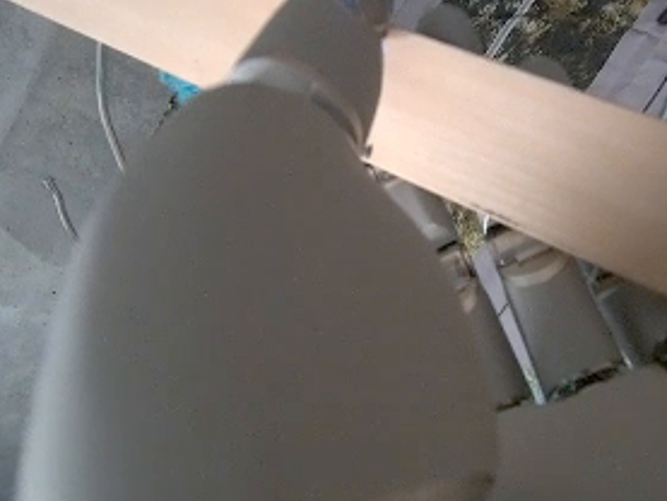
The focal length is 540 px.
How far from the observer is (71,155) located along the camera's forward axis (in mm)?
981

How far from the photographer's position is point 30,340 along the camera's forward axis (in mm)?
1113

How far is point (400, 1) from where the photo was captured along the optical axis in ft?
2.129

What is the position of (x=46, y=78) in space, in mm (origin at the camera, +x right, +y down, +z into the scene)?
(-431, -242, 908)

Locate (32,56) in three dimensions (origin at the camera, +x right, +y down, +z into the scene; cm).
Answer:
(-43.8, -26.4, 88.3)

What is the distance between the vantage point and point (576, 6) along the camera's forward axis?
485 millimetres

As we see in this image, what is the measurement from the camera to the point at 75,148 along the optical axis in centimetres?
97.9

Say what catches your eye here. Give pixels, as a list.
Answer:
- wooden bar [444, 128]

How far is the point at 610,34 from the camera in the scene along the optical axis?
452 mm

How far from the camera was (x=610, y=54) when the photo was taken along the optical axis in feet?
1.464

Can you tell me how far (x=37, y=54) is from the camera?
2.901 ft
